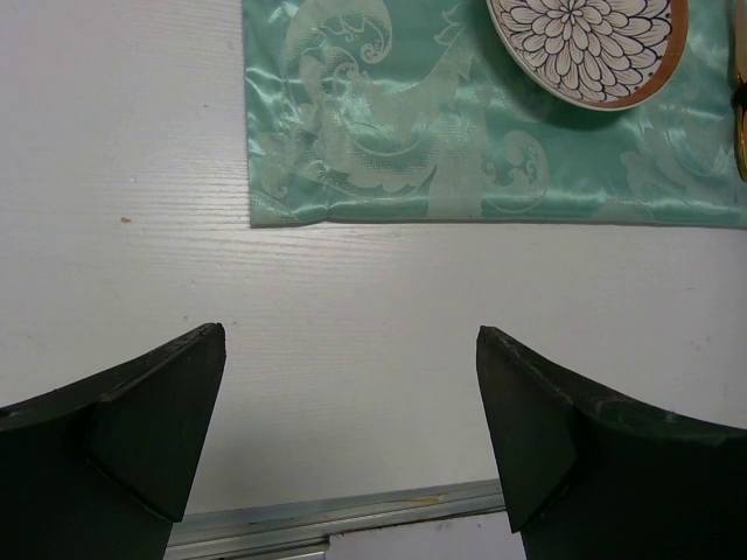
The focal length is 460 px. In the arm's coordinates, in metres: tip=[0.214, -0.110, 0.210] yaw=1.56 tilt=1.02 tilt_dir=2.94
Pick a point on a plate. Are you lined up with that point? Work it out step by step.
Plate: at (602, 55)
Going straight down, the gripper lands at: (282, 334)
Offset right in the picture ≈ 0.286 m
Offset up in the picture ≈ 0.256 m
Picture right, in the arm's axes = (cos(yaw), sin(yaw)) = (cos(1.56), sin(1.56)) = (0.011, 1.000)
Picture up, in the arm's axes = (-sin(yaw), cos(yaw)) = (-1.000, 0.011)
Move = offset right · picture right + offset up · picture up = 0.286 · (0.011, 1.000) + 0.256 · (-1.000, 0.011) = (-0.253, 0.289) m
Goal = tip + move = (0.214, -0.110) + (-0.253, 0.289) = (-0.039, 0.179) m
Length of the move = √((-0.253)² + 0.289²) = 0.384 m
Lined up (within 0.02 m)? 0.384 ≥ 0.02, so no
